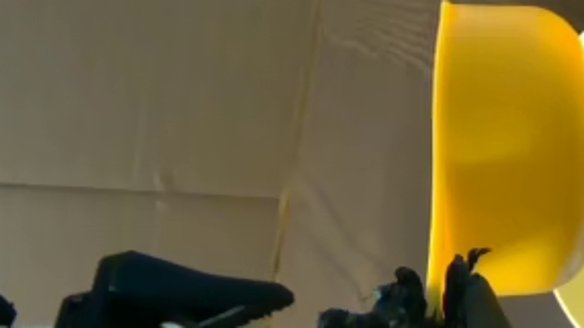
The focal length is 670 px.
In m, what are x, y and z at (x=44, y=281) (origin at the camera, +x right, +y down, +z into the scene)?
(-0.327, 0.155, 0.999)

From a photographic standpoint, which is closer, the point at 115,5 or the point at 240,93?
the point at 115,5

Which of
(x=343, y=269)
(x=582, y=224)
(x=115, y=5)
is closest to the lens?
(x=582, y=224)

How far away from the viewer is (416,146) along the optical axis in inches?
22.53

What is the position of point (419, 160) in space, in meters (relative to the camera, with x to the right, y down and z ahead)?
(0.110, -0.002, 0.565)

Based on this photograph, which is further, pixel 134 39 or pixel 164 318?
pixel 134 39

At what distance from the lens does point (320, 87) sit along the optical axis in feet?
2.951

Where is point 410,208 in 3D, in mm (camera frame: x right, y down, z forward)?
(104, 38, 577)

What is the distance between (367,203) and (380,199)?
0.129 feet

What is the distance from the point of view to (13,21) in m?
0.892

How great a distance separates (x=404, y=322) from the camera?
84 mm

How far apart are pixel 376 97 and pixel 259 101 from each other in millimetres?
323

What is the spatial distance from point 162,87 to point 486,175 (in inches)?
34.09

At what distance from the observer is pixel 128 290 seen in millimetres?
324

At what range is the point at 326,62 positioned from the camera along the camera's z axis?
0.887m

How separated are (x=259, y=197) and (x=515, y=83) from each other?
35.77 inches

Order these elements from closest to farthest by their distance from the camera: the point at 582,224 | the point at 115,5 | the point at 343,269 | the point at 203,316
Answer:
the point at 582,224 → the point at 203,316 → the point at 343,269 → the point at 115,5

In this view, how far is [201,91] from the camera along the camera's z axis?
962mm

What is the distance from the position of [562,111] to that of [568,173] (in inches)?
0.45

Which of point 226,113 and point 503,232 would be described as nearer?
point 503,232

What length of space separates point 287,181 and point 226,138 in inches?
4.43

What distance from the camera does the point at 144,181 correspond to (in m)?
0.982

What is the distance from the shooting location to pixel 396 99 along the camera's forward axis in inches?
24.86
